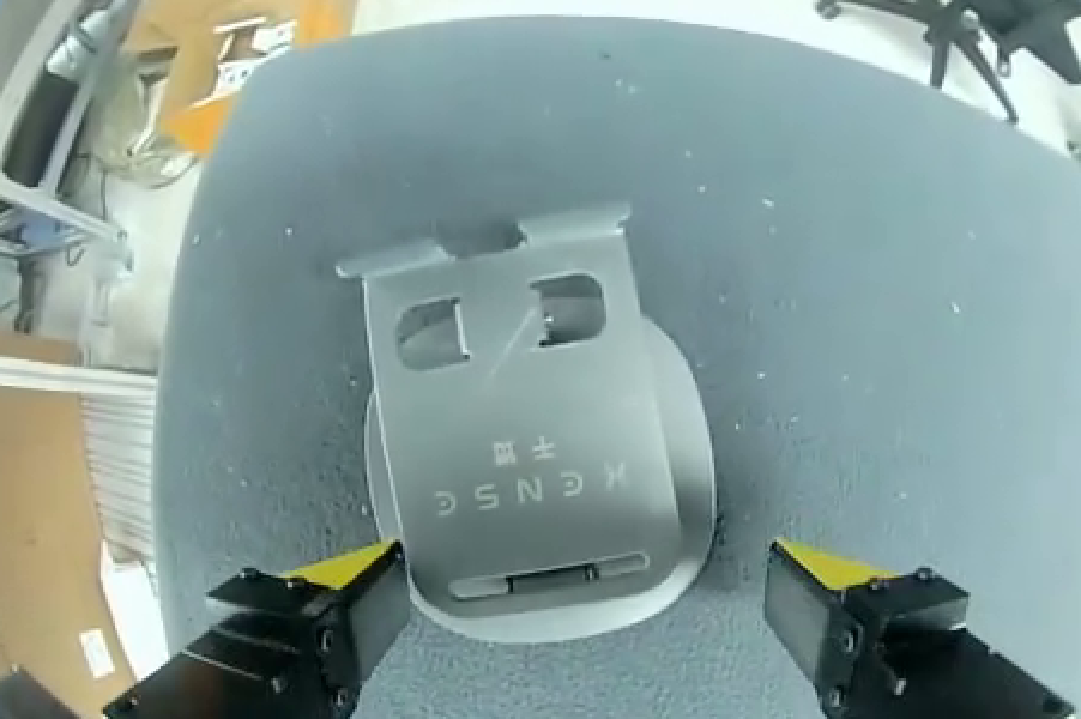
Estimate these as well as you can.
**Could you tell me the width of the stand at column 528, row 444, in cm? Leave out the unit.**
8.6

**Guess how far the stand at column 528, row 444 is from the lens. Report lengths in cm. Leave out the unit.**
10.3

